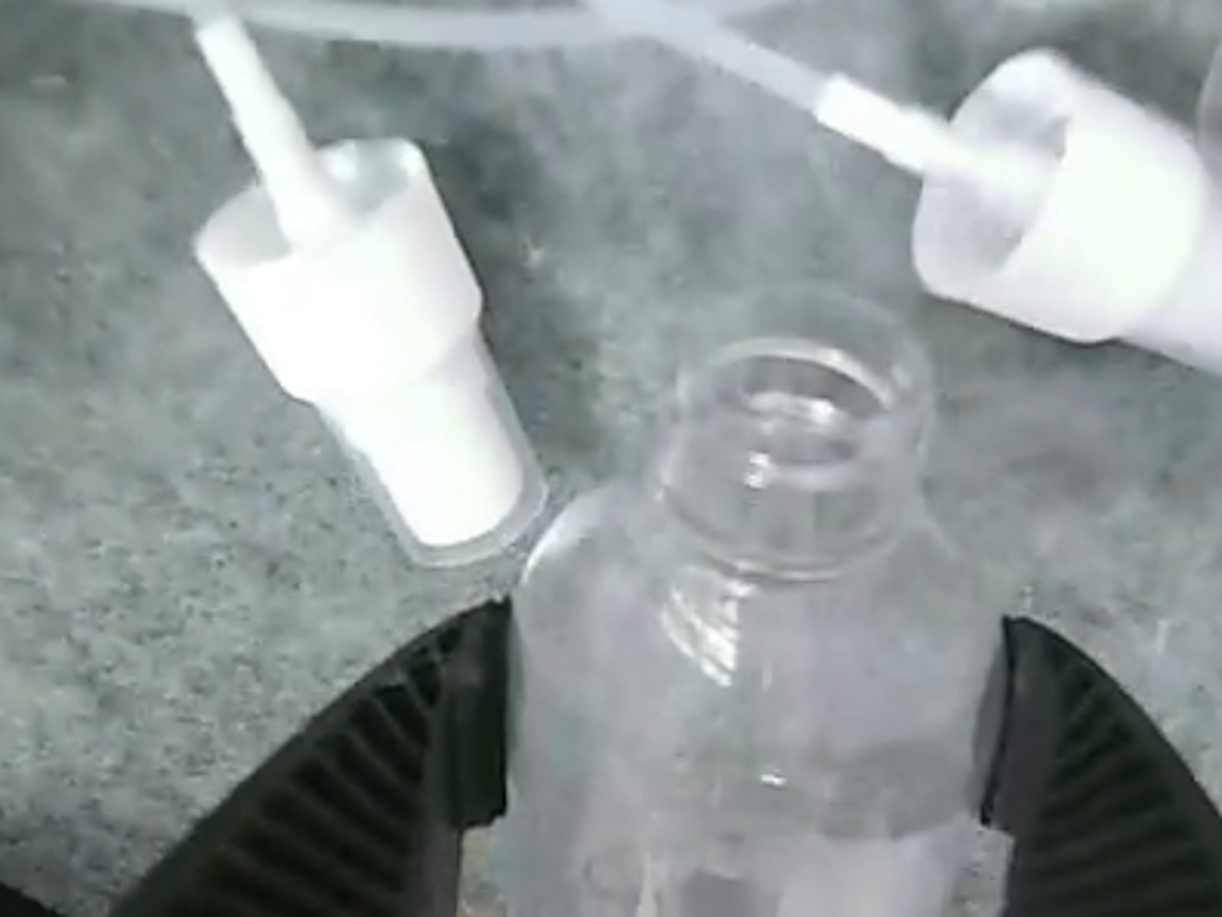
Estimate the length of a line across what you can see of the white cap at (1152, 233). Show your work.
Real size ~ 2.0 cm
Edges: (1099, 340), (1194, 149)
Size in the image = sqrt((1194 - 1099)**2 + (340 - 149)**2) = 213 px
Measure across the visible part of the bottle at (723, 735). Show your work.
Real size ~ 4.1 cm
Edges: (514, 727), (983, 747)
Size in the image = sqrt((983 - 514)**2 + (747 - 727)**2) = 469 px
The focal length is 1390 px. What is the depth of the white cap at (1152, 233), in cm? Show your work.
Distance from the camera = focal length * real size / size in the image = 1390 * 2.0 / 213 = 13.1 cm
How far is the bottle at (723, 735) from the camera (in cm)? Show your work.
Distance from the camera = focal length * real size / size in the image = 1390 * 4.1 / 469 = 12.2 cm
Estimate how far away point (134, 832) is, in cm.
19.7
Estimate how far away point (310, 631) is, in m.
0.179
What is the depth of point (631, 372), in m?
0.158
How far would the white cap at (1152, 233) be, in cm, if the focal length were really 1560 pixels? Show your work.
Distance from the camera = focal length * real size / size in the image = 1560 * 2.0 / 213 = 14.6 cm
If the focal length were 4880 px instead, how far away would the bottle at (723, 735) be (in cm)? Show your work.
Distance from the camera = focal length * real size / size in the image = 4880 * 4.1 / 469 = 42.7 cm
